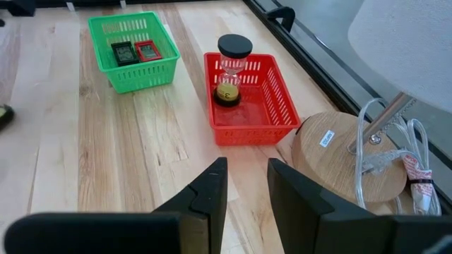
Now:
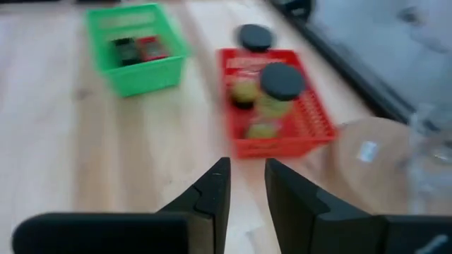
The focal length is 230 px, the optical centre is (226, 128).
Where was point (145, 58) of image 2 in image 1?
[141, 60]
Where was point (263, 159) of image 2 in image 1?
[241, 145]
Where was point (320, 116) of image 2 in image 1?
[286, 109]
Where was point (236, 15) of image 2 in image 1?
[224, 22]
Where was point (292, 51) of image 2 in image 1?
[270, 55]
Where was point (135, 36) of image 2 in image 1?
[132, 40]
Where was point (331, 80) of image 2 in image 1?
[305, 80]
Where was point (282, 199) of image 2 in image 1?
on the gripper
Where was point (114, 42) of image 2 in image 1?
[113, 45]
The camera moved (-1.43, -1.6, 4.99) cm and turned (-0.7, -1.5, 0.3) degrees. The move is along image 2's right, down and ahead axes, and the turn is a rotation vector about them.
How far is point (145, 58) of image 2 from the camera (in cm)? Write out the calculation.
In image 1: (141, 60)
Lens distortion: small
With the camera's turn undone = (141, 60) rotated by (0.7, 1.5, -0.3) degrees = (147, 58)
Shift in x = 147 - 145 = 2 px, too small to triangulate
Depth by eye ~ 34.8 cm
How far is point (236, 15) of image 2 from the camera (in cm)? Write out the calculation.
In image 1: (224, 22)
Lens distortion: small
With the camera's turn undone = (224, 22) rotated by (0.7, 1.5, -0.3) degrees = (229, 19)
Shift in x = 229 - 236 = -7 px, too small to triangulate
Depth by eye ~ 49.0 cm
